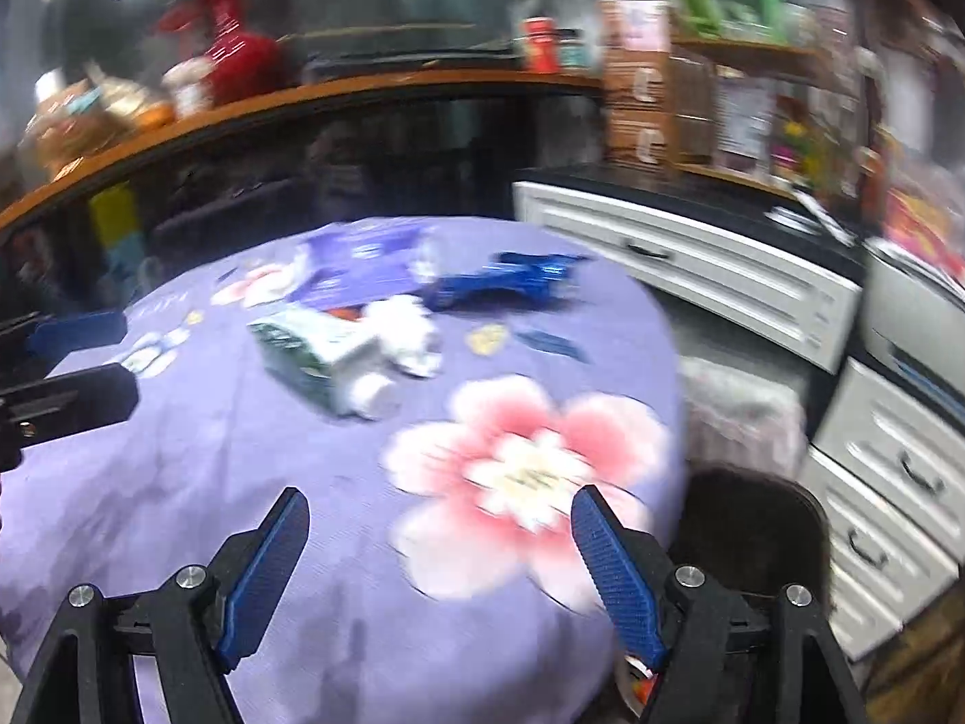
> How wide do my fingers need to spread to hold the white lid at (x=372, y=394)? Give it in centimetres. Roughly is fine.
3
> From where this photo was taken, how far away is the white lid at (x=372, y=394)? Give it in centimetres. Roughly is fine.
25
